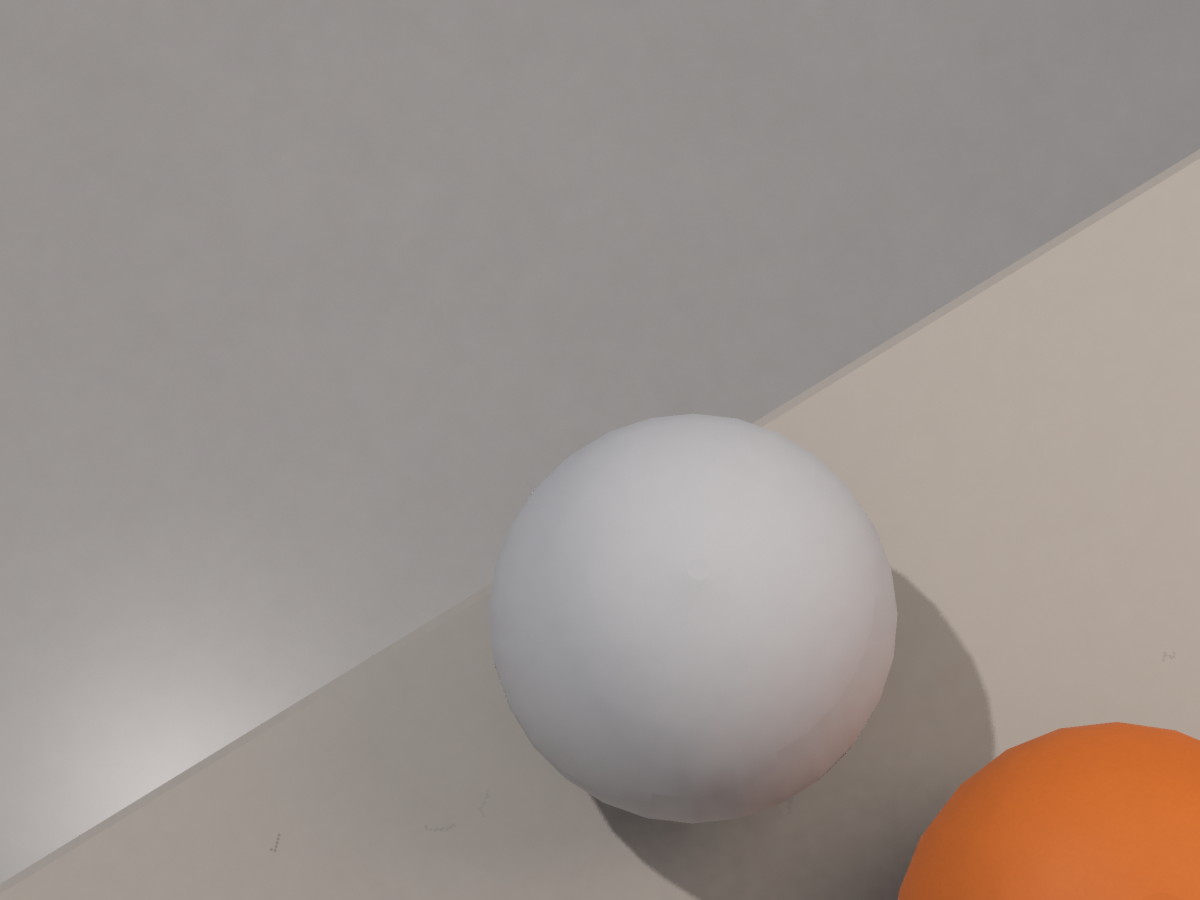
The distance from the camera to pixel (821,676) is 39.9 centimeters.
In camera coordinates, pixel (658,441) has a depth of 41.0 centimeters.
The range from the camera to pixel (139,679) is 122.6 centimeters.
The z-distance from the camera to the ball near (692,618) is 39.3 centimeters.
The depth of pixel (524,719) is 41.5 centimeters.
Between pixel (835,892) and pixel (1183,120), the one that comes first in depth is pixel (835,892).
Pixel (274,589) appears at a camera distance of 123.8 centimeters.
